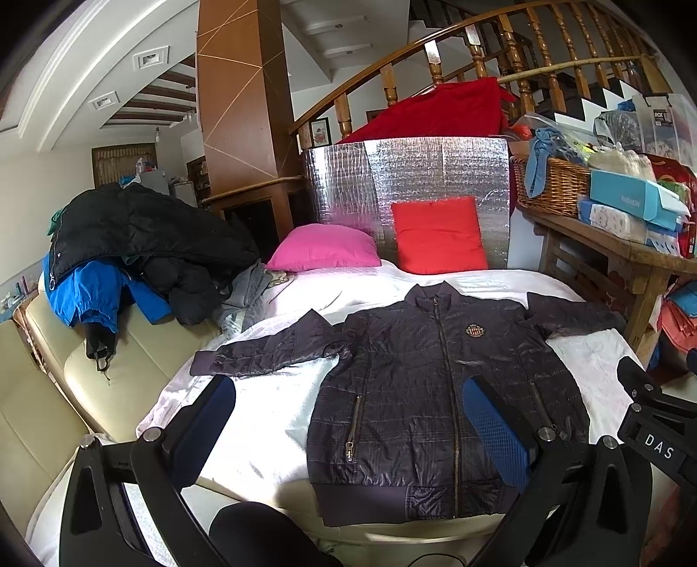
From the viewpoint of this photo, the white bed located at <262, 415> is 18 inches away.
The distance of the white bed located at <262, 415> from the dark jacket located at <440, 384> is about 14 inches.
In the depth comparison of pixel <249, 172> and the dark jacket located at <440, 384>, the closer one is the dark jacket located at <440, 384>.
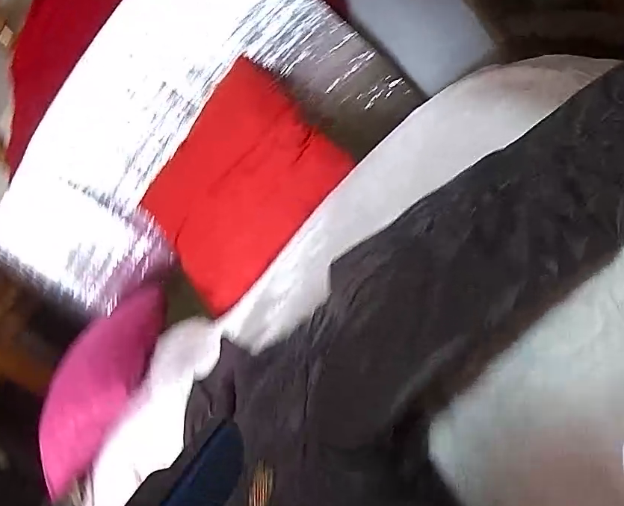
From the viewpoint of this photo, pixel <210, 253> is 35 inches away.
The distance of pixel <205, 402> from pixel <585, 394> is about 19 inches.
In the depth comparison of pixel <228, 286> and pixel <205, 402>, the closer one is pixel <205, 402>.
